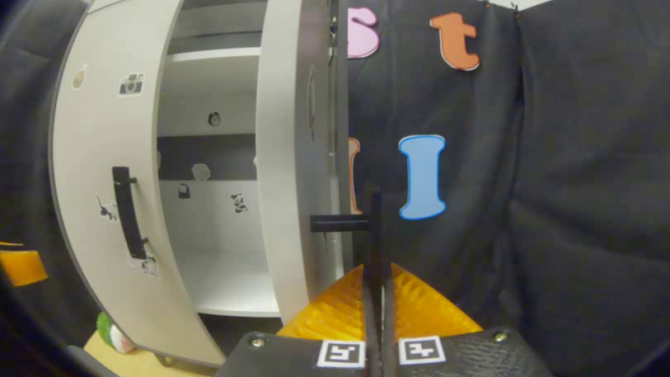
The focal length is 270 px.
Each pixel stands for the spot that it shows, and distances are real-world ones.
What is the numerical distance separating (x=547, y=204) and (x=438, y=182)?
40.5cm

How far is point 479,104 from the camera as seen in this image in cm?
72.0

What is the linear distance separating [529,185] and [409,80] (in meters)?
0.589

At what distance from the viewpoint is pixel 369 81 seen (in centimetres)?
67.5

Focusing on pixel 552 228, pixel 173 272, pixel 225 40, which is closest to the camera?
pixel 173 272

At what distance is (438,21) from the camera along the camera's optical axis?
641 mm

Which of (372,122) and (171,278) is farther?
(372,122)

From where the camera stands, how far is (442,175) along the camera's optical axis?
0.779m

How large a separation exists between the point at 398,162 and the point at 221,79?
1.778ft

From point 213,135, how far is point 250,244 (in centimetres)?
28.6

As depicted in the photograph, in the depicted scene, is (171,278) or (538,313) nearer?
(171,278)

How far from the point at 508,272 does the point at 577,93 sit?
2.766 feet

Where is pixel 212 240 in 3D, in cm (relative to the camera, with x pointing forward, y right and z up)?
(56.4, -29.0, -14.3)

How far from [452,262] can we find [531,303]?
16.09 inches

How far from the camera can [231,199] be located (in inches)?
21.78

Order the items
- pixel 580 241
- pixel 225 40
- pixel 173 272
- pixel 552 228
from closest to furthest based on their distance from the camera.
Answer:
pixel 173 272, pixel 225 40, pixel 580 241, pixel 552 228

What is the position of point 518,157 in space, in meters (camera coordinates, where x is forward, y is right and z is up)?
(0.775, 0.657, 0.112)

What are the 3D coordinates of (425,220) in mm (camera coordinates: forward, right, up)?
(811, 289, -123)

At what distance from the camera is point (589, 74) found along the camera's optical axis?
0.428m

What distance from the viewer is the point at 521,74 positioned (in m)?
0.681

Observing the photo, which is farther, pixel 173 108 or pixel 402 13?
pixel 402 13

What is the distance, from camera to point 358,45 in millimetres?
646

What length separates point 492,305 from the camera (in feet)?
3.219
